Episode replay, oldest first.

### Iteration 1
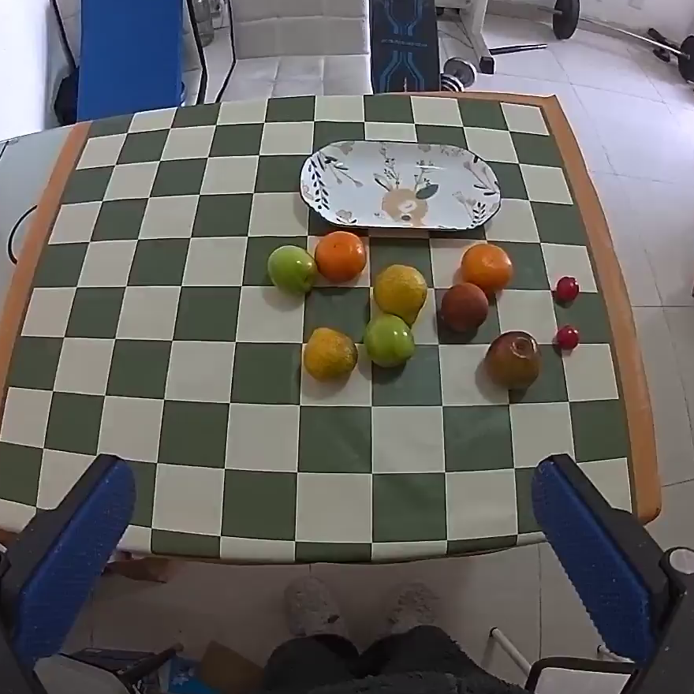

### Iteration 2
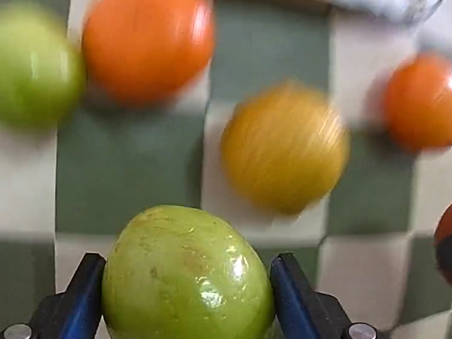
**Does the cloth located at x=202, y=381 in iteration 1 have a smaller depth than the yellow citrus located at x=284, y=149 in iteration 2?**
No

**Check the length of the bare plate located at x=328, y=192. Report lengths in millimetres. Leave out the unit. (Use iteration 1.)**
277

